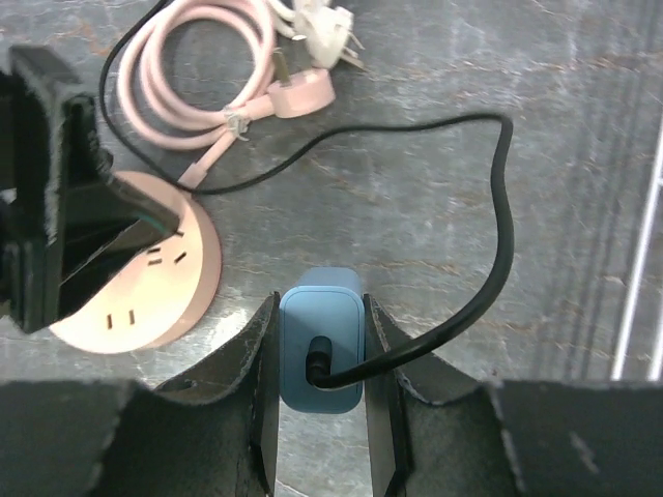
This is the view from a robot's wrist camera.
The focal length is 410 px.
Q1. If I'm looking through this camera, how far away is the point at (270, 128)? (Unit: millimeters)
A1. 252

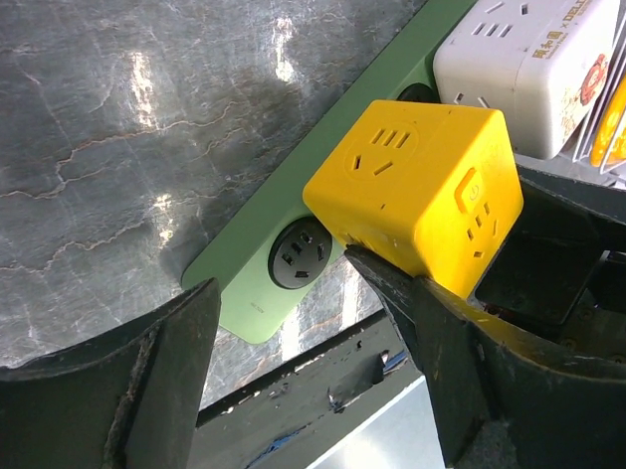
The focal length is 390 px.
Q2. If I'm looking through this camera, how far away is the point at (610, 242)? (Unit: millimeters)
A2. 162

